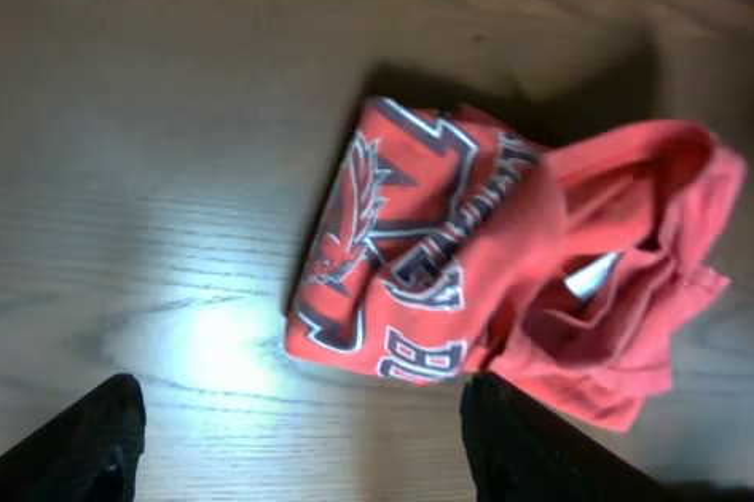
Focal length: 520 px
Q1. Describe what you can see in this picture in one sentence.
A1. A crumpled red garment with dark and white printed lettering and graphics lies on a brown wooden surface, with the tips of two black gripper fingers at the bottom of the view.

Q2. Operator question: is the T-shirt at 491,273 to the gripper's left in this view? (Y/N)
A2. N.

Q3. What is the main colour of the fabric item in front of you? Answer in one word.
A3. Red

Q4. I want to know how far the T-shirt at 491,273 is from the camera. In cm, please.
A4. 25.8 centimetres.

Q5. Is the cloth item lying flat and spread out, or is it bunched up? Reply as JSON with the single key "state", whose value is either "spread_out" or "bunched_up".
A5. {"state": "bunched_up"}

